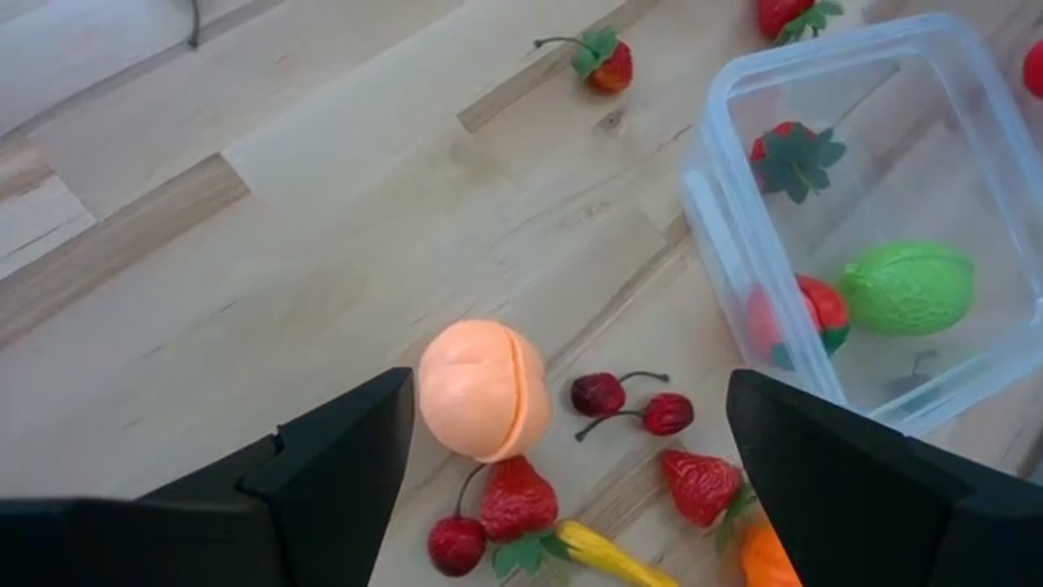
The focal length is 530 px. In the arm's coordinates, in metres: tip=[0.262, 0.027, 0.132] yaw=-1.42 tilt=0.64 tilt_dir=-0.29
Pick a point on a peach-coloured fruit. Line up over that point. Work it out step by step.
Peach-coloured fruit: pixel (481, 388)
Where the gripper would land: (481, 403)
Offset right in the picture ~ 0.000 m
Offset up in the picture ~ 0.005 m
Picture right, in the arm's axes = (cos(yaw), sin(yaw)) = (cos(-1.42), sin(-1.42)) = (0.150, -0.989)
Picture up, in the arm's axes = (-sin(yaw), cos(yaw)) = (0.989, 0.150)
Move = offset right * picture right + offset up * picture up = 0.000 * (0.150, -0.989) + 0.005 * (0.989, 0.150) = (0.005, 0.001) m
Target = tip + move = (0.262, 0.027) + (0.005, 0.001) = (0.267, 0.028) m
Distance to move = sqrt(0.005**2 + 0.001**2) = 0.005 m
Lined up before the move (within 0.02 m)? 0.005 < 0.02, so yes
